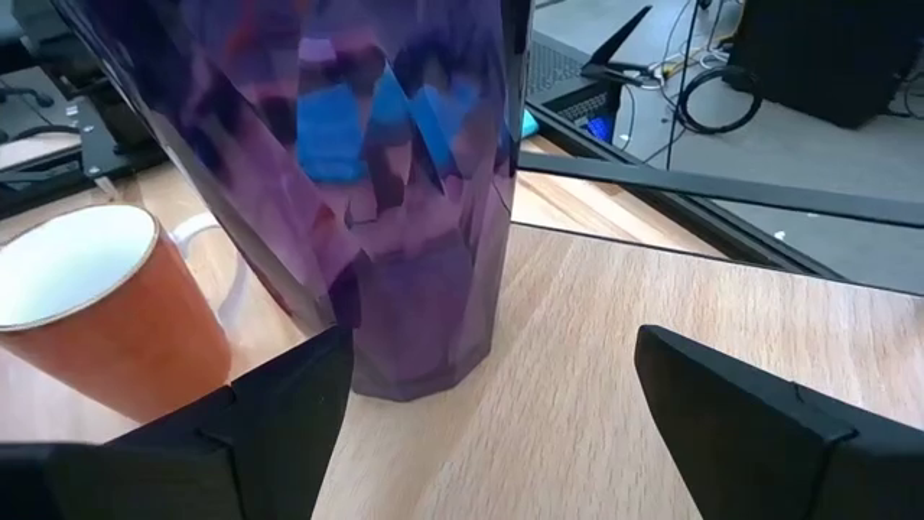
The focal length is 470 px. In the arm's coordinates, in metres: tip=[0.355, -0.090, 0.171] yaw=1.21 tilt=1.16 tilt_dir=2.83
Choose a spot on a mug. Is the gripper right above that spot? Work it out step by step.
Mug: pixel (110, 322)
Where the gripper would land: (508, 419)
Gap right in the picture ≈ -0.193 m
Gap up in the picture ≈ 0.079 m
Picture right, in the arm's axes = (cos(yaw), sin(yaw)) = (cos(1.21), sin(1.21)) = (0.353, 0.936)
Picture up, in the arm's axes = (-sin(yaw), cos(yaw)) = (-0.936, 0.353)
Move = gap right * picture right + gap up * picture up = -0.193 * (0.353, 0.936) + 0.079 * (-0.936, 0.353) = (-0.142, -0.153) m
New position = tip + move = (0.355, -0.090) + (-0.142, -0.153) = (0.213, -0.243) m
Length of the move = sqrt((-0.142)^2 + (-0.153)^2) = 0.209 m
Lined up (within 0.02 m)? 0.209 >= 0.02, so no
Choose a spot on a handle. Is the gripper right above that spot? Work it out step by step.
Handle: pixel (233, 298)
Where the gripper would land: (508, 419)
Gap right in the picture ≈ -0.211 m
Gap up in the picture ≈ 0.182 m
Picture right, in the arm's axes = (cos(yaw), sin(yaw)) = (cos(1.21), sin(1.21)) = (0.353, 0.936)
Picture up, in the arm's axes = (-sin(yaw), cos(yaw)) = (-0.936, 0.353)
Move = gap right * picture right + gap up * picture up = -0.211 * (0.353, 0.936) + 0.182 * (-0.936, 0.353) = (-0.245, -0.133) m
New position = tip + move = (0.355, -0.090) + (-0.245, -0.133) = (0.110, -0.223) m
Length of the move = sqrt((-0.245)^2 + (-0.133)^2) = 0.279 m
Lined up (within 0.02 m)? 0.279 >= 0.02, so no
